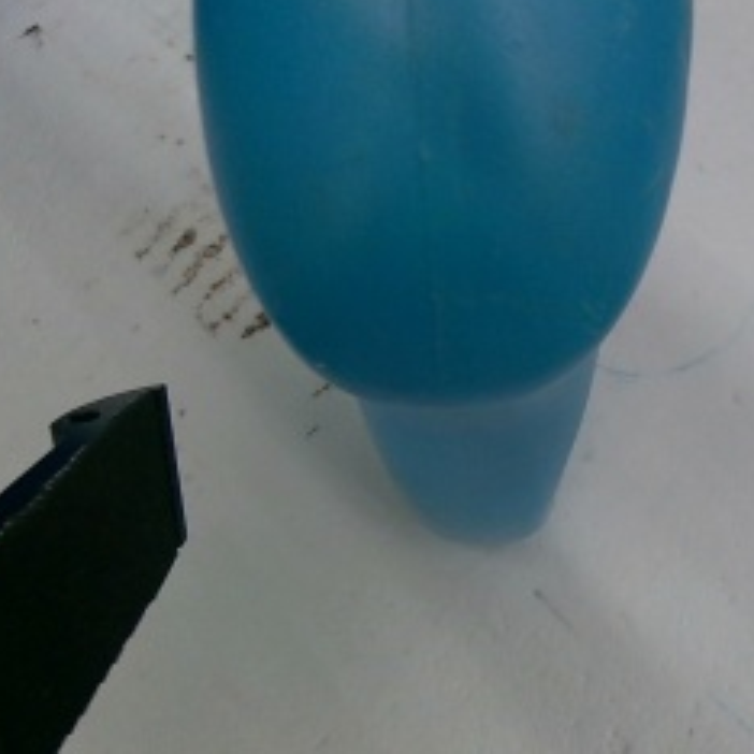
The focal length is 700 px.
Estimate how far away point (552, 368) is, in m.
0.067
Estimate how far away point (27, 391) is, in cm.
23.4
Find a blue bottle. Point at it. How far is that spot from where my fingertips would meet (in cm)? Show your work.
Where the fingertips would meet: pixel (485, 420), depth ≈ 11.2 cm
Blue bottle: pixel (443, 117), depth ≈ 5.6 cm
Forward = object depth - fingertip depth = 5.6 - 11.2 = -5.6 cm
Right of the fingertips ≈ -0.8 cm
Down from the fingertips ≈ -2.9 cm
Distance = √(forward² + right² + down²) = √((-5.6)² + (-0.8)² + (-2.9)²) = 6.4 cm
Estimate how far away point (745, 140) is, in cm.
24.1
